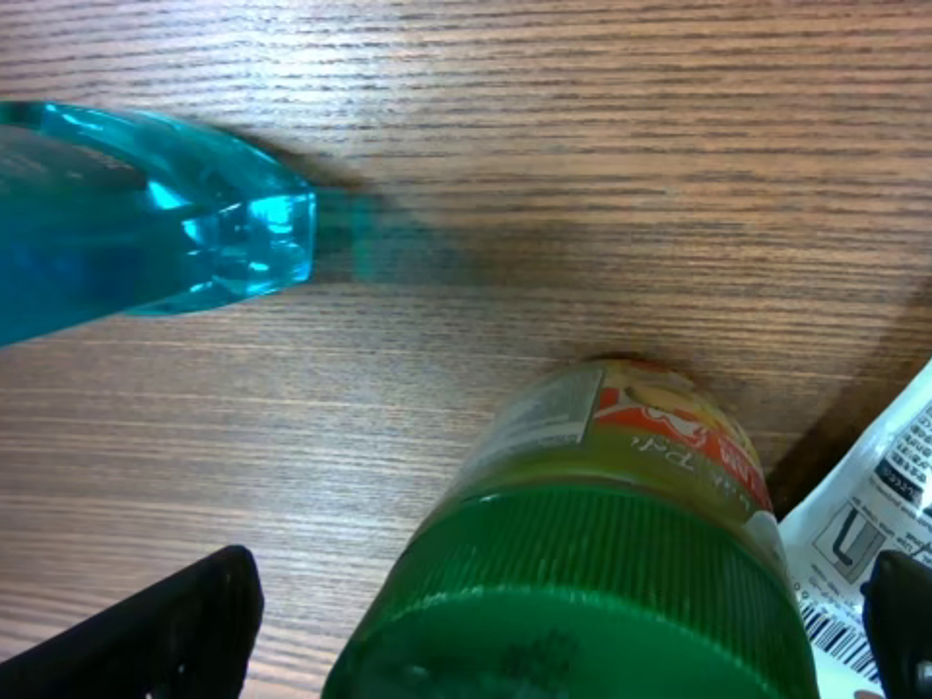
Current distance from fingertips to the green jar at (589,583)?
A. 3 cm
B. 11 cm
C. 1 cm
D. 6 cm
A
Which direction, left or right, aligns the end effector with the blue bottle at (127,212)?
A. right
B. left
B
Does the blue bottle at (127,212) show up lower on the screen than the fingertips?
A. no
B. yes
A
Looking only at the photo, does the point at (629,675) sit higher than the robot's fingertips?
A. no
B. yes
A
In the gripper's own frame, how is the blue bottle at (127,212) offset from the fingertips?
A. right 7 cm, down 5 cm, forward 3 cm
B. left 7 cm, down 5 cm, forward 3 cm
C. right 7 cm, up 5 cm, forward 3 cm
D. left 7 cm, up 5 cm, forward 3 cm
D
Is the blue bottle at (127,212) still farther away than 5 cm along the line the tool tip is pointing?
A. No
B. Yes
A
